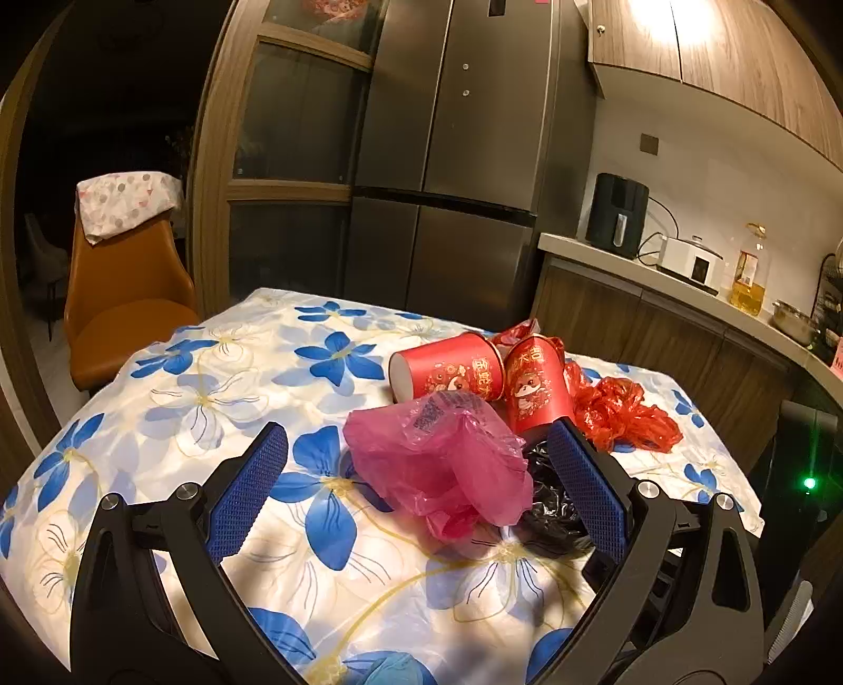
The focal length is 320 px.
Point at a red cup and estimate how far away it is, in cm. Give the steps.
Position in the image: (463, 362)
Endpoints: (388, 367), (502, 365)
Size in the image = √((502 − 388)² + (367 − 365)²) = 114 px
Real size ≈ 9.8 cm
Distance from the camera = focal length × real size ÷ size in the image = 320 × 9.8 ÷ 114 = 27.5 cm
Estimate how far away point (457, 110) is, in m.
0.785
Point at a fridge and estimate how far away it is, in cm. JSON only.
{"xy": [478, 124], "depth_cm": 76.2}
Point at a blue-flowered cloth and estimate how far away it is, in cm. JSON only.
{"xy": [349, 586], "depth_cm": 12.0}
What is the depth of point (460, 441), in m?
0.139
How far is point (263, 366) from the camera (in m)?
0.284
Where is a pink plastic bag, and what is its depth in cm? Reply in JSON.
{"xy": [437, 455], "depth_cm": 14.5}
